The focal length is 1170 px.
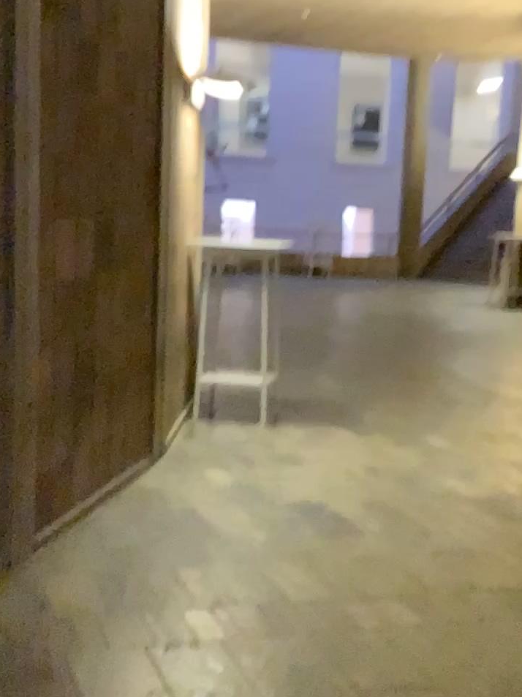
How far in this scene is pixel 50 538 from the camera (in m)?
4.73

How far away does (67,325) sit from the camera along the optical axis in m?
4.84

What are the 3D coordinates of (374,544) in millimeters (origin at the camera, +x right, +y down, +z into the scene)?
(470, 812, 4799)

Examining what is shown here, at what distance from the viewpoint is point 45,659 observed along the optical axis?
3618 millimetres

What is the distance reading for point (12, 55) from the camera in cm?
425

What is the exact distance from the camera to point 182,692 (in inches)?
136

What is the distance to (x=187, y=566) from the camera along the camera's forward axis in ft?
14.8

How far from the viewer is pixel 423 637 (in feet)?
13.0

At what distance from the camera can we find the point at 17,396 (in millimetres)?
4446

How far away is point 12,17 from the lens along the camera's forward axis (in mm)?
4236
